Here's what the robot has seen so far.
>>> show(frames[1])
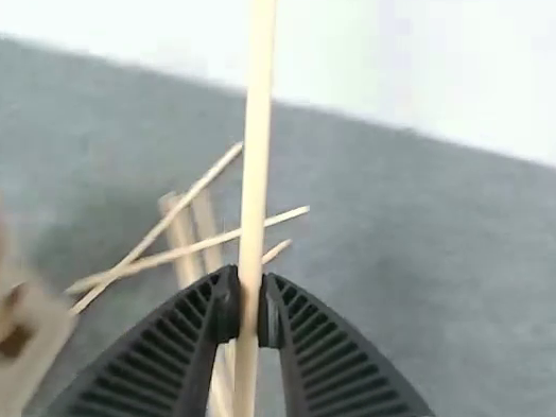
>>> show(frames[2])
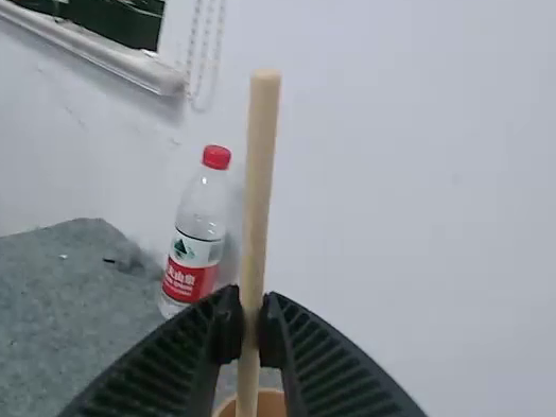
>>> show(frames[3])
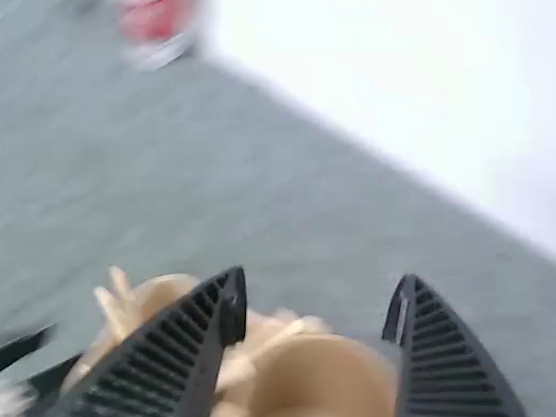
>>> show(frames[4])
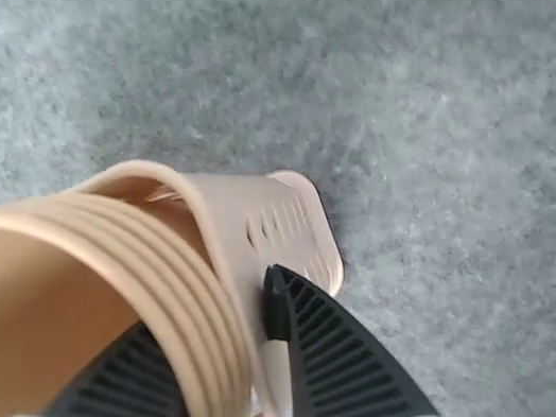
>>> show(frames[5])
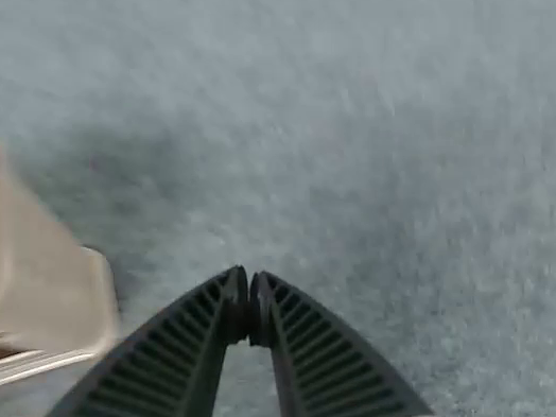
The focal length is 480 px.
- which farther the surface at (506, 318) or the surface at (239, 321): The surface at (506, 318)
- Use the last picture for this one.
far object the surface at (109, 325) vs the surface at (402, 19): The surface at (402, 19)
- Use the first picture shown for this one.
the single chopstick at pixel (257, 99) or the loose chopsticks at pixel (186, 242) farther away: The loose chopsticks
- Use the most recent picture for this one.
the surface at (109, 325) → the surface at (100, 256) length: 1.7 in
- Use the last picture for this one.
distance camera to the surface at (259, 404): 11.3 in
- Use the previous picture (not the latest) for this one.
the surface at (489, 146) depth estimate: 9.0 in
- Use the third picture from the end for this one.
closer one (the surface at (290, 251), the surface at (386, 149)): The surface at (290, 251)
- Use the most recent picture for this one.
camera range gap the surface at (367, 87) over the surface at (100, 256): 2.2 in
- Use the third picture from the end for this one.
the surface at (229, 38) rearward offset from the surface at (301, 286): 5.3 in
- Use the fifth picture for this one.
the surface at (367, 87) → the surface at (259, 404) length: 9.1 in
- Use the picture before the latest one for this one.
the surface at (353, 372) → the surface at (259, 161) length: 6.9 in
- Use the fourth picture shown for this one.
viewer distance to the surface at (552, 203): 9.0 in
